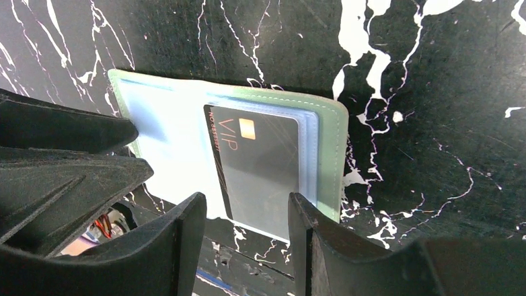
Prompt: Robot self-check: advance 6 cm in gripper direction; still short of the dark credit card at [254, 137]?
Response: no

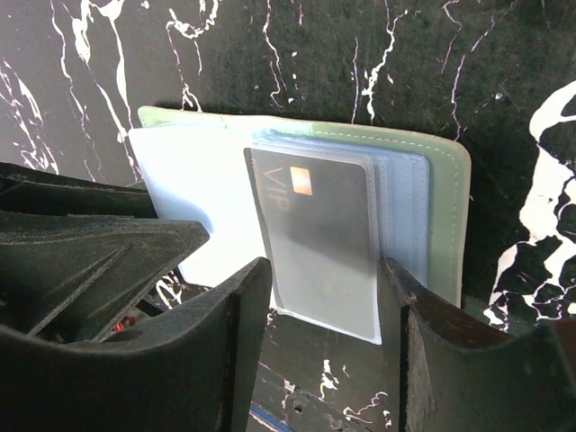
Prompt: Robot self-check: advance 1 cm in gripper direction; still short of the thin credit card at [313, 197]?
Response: yes

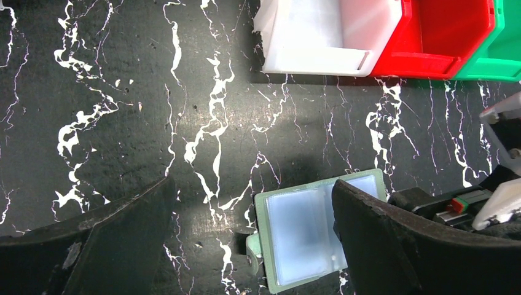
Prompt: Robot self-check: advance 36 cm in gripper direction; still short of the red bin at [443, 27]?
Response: no

